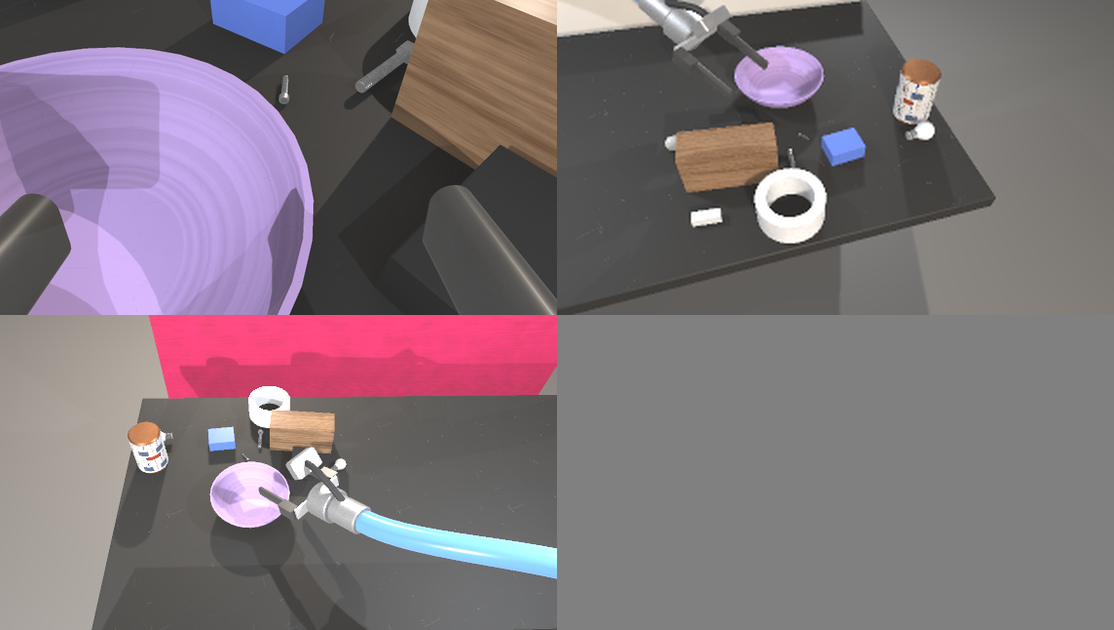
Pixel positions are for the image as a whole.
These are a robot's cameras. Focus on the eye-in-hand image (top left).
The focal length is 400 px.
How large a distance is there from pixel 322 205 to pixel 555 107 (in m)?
0.106

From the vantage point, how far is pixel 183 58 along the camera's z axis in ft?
0.614

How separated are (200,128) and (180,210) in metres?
0.040

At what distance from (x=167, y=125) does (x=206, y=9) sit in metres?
0.150

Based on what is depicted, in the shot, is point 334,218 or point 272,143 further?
point 334,218

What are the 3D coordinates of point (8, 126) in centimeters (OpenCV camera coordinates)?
(-12.6, -1.4, 18.5)

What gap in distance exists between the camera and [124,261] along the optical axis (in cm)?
16.5

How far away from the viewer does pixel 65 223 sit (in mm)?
177

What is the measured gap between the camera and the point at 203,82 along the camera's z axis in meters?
0.186

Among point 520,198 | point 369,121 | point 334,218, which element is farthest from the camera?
point 369,121

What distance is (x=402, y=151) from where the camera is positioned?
214 millimetres

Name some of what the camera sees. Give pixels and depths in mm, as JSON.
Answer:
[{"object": "bolt", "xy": [284, 91], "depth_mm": 238}, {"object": "bowl", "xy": [156, 183], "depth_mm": 191}, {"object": "box", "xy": [512, 209], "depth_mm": 156}, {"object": "block", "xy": [269, 19], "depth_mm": 260}]

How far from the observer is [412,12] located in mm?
294

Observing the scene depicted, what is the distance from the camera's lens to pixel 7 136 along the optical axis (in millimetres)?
184

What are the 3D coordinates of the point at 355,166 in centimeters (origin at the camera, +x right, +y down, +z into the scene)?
(4.0, 0.5, 20.7)

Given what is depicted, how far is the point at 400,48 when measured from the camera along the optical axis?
264mm

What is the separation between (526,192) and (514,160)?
0.057 ft

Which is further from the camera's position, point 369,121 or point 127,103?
point 369,121
